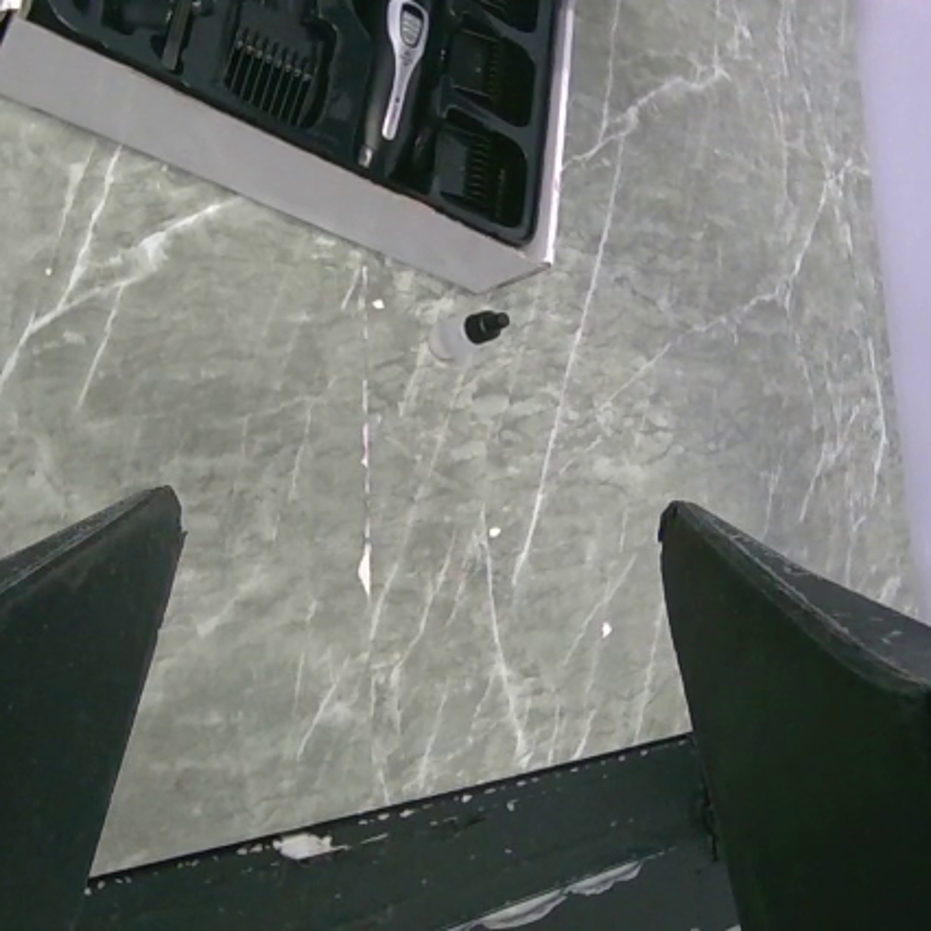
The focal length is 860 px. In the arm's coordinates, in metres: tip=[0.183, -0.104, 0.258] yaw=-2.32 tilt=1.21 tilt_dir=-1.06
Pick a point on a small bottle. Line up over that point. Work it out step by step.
Small bottle: pixel (457, 335)
Spot straight below the gripper: (43, 558)
Gap right in the picture: about 0.196 m
Gap up in the picture: about 0.128 m
Picture right, in the arm's axes = (cos(yaw), sin(yaw)) = (cos(-2.32), sin(-2.32)) = (-0.681, -0.732)
Picture up, in the arm's axes = (-sin(yaw), cos(yaw)) = (0.732, -0.681)
Move = gap right * picture right + gap up * picture up = 0.196 * (-0.681, -0.732) + 0.128 * (0.732, -0.681) = (-0.040, -0.231) m
Target = tip + move = (0.183, -0.104) + (-0.040, -0.231) = (0.143, -0.335) m
Distance to move = sqrt((-0.040)^2 + (-0.231)^2) = 0.234 m
Lined up before the move (within 0.02 m)? 0.234 >= 0.02, so no
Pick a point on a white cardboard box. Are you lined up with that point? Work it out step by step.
White cardboard box: pixel (33, 66)
Spot straight below the gripper: (43, 558)
Gap right in the picture: about -0.033 m
Gap up in the picture: about 0.187 m
Picture right, in the arm's axes = (cos(yaw), sin(yaw)) = (cos(-2.32), sin(-2.32)) = (-0.681, -0.732)
Picture up, in the arm's axes = (-sin(yaw), cos(yaw)) = (0.732, -0.681)
Move = gap right * picture right + gap up * picture up = -0.033 * (-0.681, -0.732) + 0.187 * (0.732, -0.681) = (0.159, -0.103) m
Target = tip + move = (0.183, -0.104) + (0.159, -0.103) = (0.342, -0.207) m
Distance to move = sqrt(0.159^2 + (-0.103)^2) = 0.189 m
Lined up (within 0.02 m)? 0.189 >= 0.02, so no
